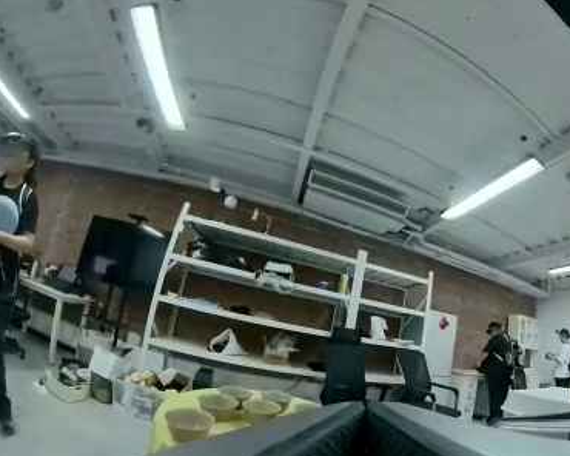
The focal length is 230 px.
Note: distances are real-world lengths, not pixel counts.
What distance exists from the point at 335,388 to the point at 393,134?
2.432 m

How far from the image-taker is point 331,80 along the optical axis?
1.787m

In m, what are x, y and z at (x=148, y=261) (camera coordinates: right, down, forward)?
(-1.562, 0.307, 2.667)

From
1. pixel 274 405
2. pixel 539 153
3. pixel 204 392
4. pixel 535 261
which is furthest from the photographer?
pixel 535 261

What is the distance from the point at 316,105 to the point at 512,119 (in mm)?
1715

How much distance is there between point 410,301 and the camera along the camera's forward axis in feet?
10.265

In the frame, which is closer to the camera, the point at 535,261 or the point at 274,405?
the point at 274,405

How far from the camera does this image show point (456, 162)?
211.9 cm

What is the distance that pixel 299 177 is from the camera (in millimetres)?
3072

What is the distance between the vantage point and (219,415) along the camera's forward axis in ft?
1.772

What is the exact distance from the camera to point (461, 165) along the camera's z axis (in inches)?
83.26

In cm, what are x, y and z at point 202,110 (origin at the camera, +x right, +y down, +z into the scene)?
(-96.4, -133.2, 272.0)

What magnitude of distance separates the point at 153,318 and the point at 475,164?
3.704m

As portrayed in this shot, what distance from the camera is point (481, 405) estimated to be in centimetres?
198.7

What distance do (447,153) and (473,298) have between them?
305.4 centimetres

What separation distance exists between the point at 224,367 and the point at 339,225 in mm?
2469

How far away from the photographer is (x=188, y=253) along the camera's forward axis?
2.629m

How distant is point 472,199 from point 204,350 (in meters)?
3.166

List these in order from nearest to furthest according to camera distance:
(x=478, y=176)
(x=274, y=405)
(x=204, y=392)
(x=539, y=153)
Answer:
1. (x=274, y=405)
2. (x=204, y=392)
3. (x=539, y=153)
4. (x=478, y=176)

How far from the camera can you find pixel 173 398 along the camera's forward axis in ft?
2.110

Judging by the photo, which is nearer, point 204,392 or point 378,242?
point 204,392

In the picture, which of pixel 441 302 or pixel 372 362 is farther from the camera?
pixel 441 302

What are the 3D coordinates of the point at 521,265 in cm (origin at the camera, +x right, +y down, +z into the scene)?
(438.2, 45.9, 292.8)
